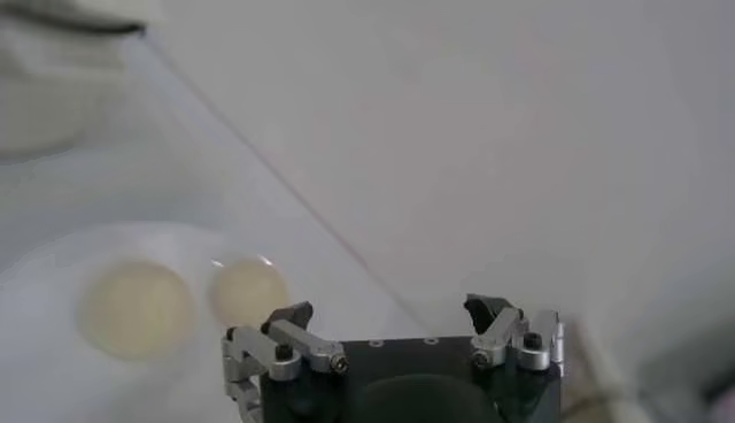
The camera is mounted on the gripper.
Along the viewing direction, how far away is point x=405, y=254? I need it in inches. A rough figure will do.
about 25 in

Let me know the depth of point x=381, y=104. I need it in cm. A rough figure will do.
about 56 cm

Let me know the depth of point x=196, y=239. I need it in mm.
about 409 mm

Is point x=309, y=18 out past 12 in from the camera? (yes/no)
yes

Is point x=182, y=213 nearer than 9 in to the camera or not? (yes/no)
no

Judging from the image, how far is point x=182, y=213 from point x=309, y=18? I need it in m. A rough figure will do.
about 0.33 m

